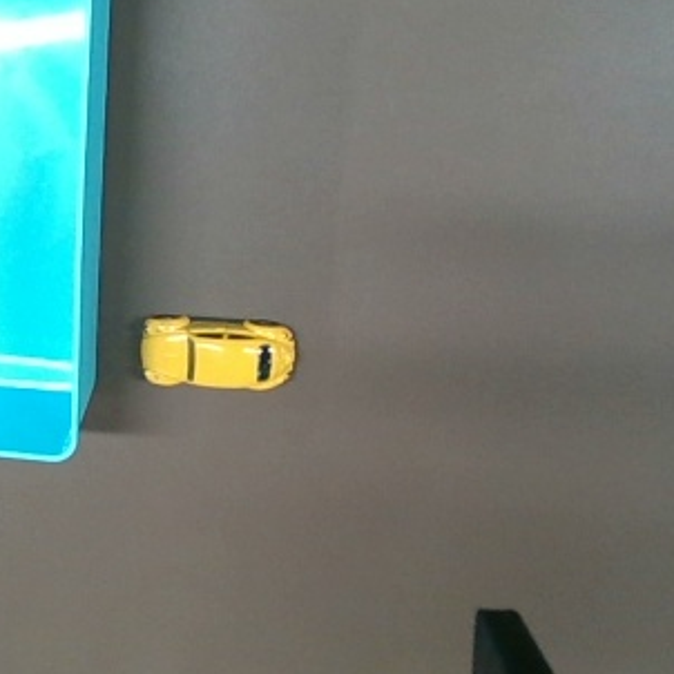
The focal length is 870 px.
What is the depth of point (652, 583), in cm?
66.1
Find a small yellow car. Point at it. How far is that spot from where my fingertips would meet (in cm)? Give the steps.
Where the fingertips would meet: at (220, 658), depth ≈ 16.4 cm
Small yellow car: at (206, 353), depth ≈ 58.4 cm
Ahead = object depth − fingertip depth = 58.4 − 16.4 = 42.0 cm
Right of the fingertips ≈ -3.6 cm
Down from the fingertips ≈ -4.7 cm
Distance = √(ahead² + right² + down²) = √(42.0² + (-3.6)² + (-4.7)²) = 42.4 cm
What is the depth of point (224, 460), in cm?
63.6
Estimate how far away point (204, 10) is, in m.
0.56
